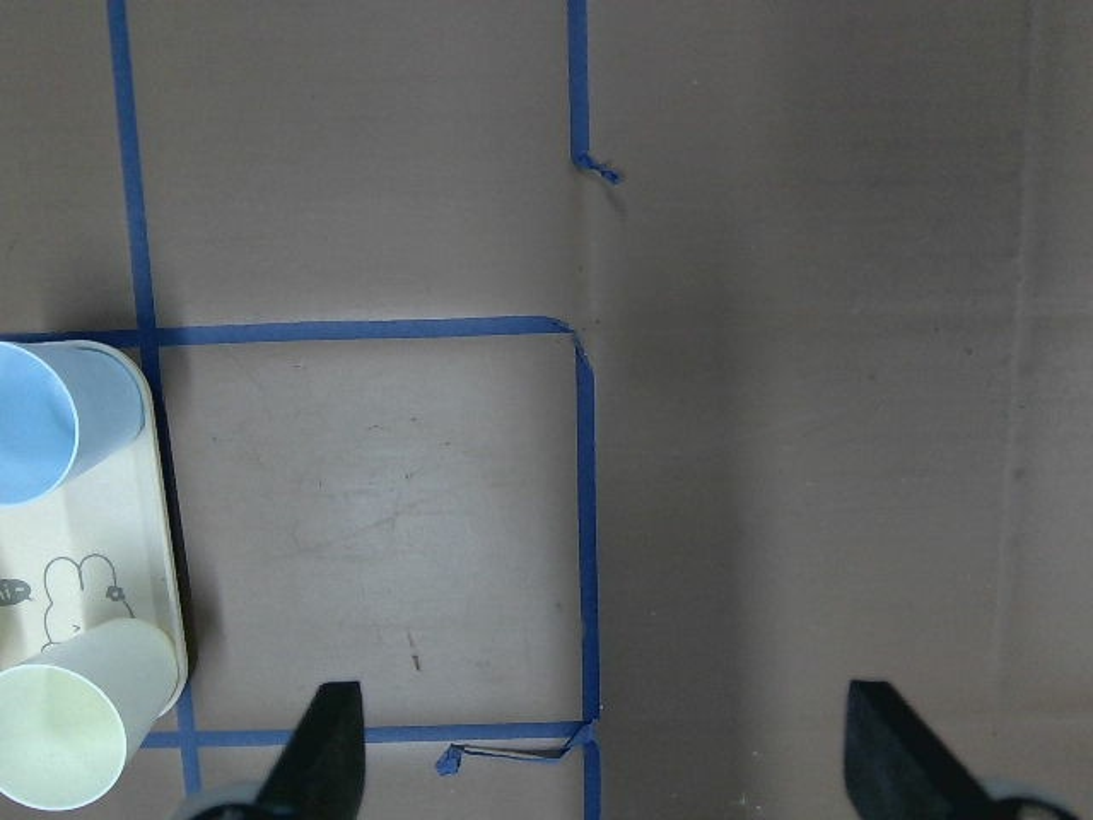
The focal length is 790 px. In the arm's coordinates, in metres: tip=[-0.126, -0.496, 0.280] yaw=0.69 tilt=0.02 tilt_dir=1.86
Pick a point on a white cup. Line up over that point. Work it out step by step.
White cup: at (81, 704)
Spot straight below the gripper: (573, 466)
Error right in the image ≈ -0.294 m
Error up in the image ≈ -0.136 m
Image right, in the arm's axes = (cos(yaw), sin(yaw)) = (cos(0.69), sin(0.69)) = (0.771, 0.637)
Image up, in the arm's axes = (-sin(yaw), cos(yaw)) = (-0.637, 0.771)
Move = error right × image right + error up × image up = -0.294 × (0.771, 0.637) + (-0.136) × (-0.637, 0.771) = (-0.140, -0.292) m
New position = tip + move = (-0.126, -0.496) + (-0.140, -0.292) = (-0.266, -0.788) m
Length of the move = √((-0.140)² + (-0.292)²) = 0.324 m
Lined up before the move (within 0.02 m)? 0.324 ≥ 0.02, so no
